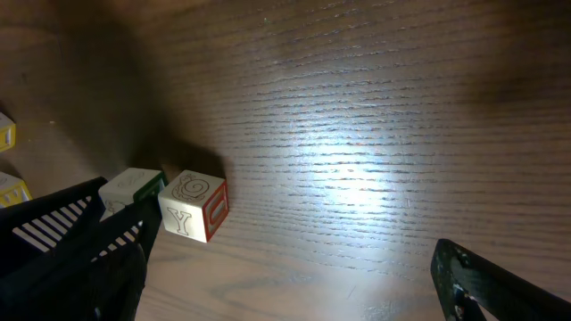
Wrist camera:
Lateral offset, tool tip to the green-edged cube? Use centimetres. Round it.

Should be 10 centimetres left.

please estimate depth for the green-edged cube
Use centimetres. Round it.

18 centimetres from the camera.

